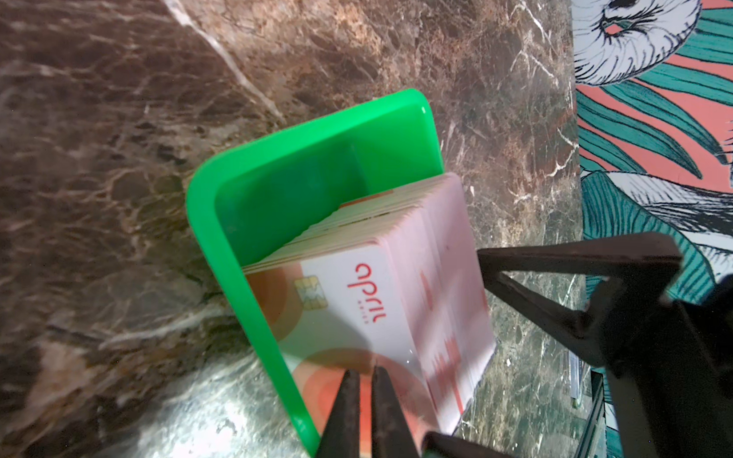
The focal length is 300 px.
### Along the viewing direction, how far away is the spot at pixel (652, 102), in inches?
The spot at pixel (652, 102) sits 17.8 in from the camera.

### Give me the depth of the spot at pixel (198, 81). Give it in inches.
From where the picture was taken, the spot at pixel (198, 81) is about 3.8 in away.

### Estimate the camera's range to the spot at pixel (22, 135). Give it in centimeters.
The camera sees the spot at pixel (22, 135) at a depth of 7.0 cm.

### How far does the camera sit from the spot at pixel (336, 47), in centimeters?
The distance from the camera to the spot at pixel (336, 47) is 13.5 cm.

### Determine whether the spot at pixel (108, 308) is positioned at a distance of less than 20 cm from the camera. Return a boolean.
True

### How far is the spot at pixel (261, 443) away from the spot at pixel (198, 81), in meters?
Measured point to point, the spot at pixel (261, 443) and the spot at pixel (198, 81) are 0.123 m apart.

